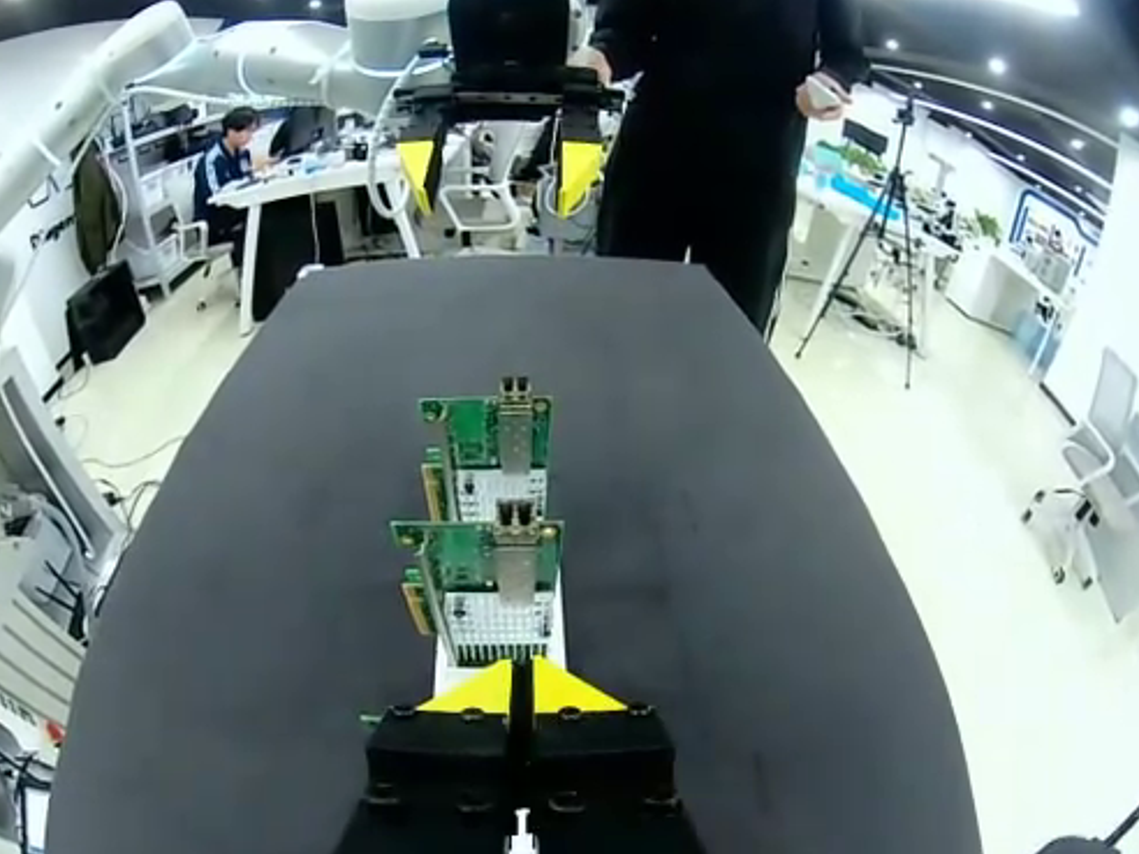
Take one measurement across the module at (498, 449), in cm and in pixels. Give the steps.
Actual size ≈ 6.3 cm
Edges: (426, 452), (548, 448)
Size in the image = √((548 − 426)² + (452 − 448)²) = 122 px
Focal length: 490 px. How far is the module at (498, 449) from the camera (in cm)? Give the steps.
Depth = focal length × actual size ÷ size in the image = 490 × 6.3 ÷ 122 = 25.3 cm
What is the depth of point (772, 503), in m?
0.376
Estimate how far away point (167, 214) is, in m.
2.355
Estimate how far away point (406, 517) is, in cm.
36.7
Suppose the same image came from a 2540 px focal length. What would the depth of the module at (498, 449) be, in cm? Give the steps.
Depth = focal length × actual size ÷ size in the image = 2540 × 6.3 ÷ 122 = 131.2 cm
